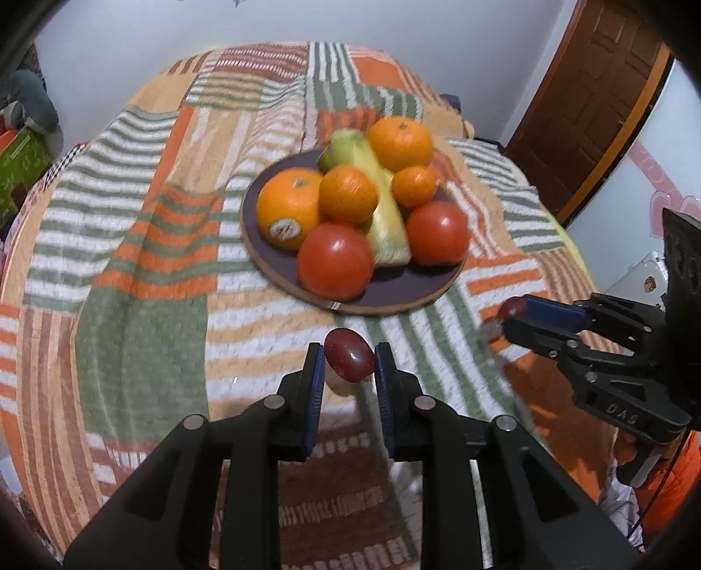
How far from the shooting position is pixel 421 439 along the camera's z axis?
0.07 meters

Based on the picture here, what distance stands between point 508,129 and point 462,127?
1865 millimetres

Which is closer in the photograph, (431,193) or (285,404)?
(285,404)

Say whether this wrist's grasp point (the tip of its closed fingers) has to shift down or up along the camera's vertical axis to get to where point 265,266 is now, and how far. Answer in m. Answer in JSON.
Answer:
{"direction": "up", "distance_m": 0.046}

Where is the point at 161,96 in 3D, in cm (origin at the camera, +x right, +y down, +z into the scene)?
(-28.9, -28.4, 25.6)

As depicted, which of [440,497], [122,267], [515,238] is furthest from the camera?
[515,238]

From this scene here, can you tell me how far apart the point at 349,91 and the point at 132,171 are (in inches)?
14.12

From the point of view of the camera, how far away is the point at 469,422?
7.0 centimetres

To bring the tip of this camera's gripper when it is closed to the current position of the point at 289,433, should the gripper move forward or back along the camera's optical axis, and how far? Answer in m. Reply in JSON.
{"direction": "back", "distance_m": 0.063}

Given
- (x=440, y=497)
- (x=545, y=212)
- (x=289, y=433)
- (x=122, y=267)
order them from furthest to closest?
1. (x=545, y=212)
2. (x=122, y=267)
3. (x=289, y=433)
4. (x=440, y=497)

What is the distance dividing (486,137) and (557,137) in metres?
0.62

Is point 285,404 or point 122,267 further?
point 122,267

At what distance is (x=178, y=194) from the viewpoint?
20.4cm

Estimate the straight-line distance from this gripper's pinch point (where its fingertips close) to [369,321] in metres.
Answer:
0.05

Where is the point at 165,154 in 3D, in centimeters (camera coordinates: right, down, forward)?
(-22.2, -15.4, 23.8)

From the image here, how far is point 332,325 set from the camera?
16.8 cm

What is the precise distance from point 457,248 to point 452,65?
5.486 ft

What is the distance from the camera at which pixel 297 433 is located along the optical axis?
0.07m

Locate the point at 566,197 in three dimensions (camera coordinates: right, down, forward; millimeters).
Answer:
(1498, -592, 1364)

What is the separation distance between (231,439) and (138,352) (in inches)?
4.82

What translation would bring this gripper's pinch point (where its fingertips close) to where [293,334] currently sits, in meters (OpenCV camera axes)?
(-0.036, -0.003, 0.030)

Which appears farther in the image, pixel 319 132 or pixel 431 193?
pixel 319 132

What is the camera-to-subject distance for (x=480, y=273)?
21.1 centimetres

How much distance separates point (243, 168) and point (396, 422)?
0.24m

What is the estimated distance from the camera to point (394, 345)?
0.547ft

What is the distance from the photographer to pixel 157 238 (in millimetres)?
175

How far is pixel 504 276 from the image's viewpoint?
0.22 meters
